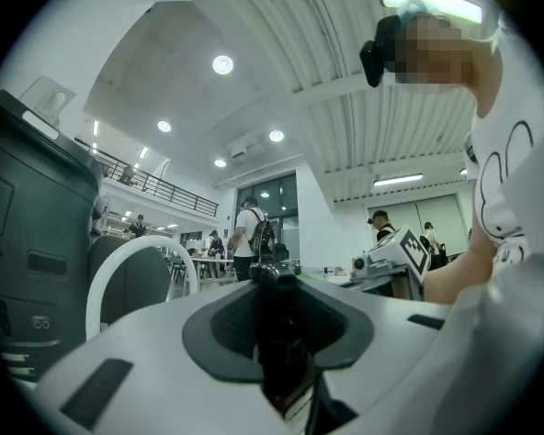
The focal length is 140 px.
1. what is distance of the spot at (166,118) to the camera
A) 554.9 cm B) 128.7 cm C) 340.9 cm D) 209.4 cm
C
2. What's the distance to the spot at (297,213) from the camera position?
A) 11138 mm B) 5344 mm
B
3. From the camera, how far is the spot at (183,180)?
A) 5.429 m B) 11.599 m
A
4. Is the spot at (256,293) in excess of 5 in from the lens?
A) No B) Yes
A
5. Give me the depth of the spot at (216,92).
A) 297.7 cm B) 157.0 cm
A
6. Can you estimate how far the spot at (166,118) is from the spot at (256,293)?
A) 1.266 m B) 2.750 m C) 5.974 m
C
